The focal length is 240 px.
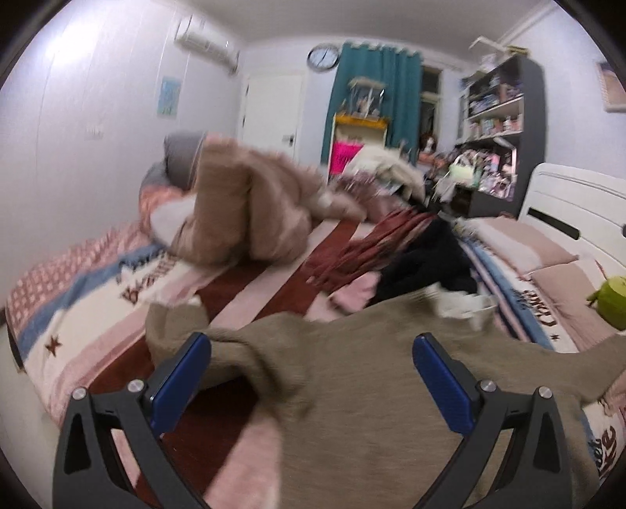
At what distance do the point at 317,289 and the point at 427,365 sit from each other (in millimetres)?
400

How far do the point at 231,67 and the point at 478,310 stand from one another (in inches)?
143.15

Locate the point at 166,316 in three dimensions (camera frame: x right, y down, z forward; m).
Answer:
(-0.214, 0.077, 0.302)

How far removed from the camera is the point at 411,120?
7.587ft

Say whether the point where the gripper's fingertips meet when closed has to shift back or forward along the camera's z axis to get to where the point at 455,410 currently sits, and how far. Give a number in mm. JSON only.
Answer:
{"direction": "back", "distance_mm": 64}

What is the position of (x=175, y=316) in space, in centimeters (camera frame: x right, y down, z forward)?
(-20.1, 7.6, 30.6)

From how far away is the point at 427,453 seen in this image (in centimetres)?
17.3

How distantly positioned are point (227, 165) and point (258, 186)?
7.2 cm

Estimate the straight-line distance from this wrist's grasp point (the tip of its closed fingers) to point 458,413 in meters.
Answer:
0.089

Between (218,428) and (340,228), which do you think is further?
(340,228)

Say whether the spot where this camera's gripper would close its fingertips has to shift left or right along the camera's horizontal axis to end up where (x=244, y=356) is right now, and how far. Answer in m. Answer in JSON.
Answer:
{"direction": "left", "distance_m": 0.063}

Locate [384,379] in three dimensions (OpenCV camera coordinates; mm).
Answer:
(94, 148, 275)

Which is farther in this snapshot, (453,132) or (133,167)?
(453,132)

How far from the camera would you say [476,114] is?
1654 mm

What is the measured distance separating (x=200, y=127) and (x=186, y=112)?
323 mm

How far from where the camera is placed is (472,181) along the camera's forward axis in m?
1.326

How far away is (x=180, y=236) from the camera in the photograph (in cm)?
53.0

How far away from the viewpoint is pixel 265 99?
2.696m

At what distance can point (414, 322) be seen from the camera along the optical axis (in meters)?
0.360

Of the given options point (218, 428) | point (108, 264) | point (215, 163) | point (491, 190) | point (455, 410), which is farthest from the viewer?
point (491, 190)

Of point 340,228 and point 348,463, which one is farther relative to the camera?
point 340,228

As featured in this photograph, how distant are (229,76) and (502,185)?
339.0cm

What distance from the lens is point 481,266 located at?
759mm

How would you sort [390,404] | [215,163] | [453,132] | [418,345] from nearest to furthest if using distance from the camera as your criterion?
[418,345] → [390,404] → [215,163] → [453,132]

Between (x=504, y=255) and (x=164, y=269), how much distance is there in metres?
1.276

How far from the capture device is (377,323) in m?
0.357

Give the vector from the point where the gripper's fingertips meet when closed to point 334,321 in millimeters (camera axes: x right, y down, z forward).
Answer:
(36, 56, 248)
